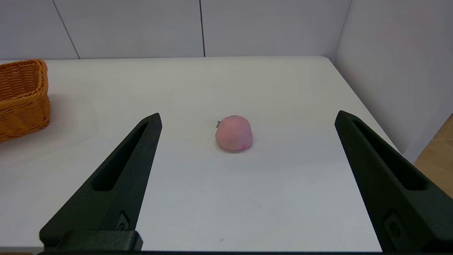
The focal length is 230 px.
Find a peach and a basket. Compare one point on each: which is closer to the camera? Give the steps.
Peach: pixel (233, 134), depth ≈ 33.9 cm
Basket: pixel (16, 112), depth ≈ 38.1 cm
Depths: 33.9 < 38.1
Closer to the camera: peach
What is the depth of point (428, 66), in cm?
35.7
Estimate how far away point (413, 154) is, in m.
0.401
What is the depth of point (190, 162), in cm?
34.7
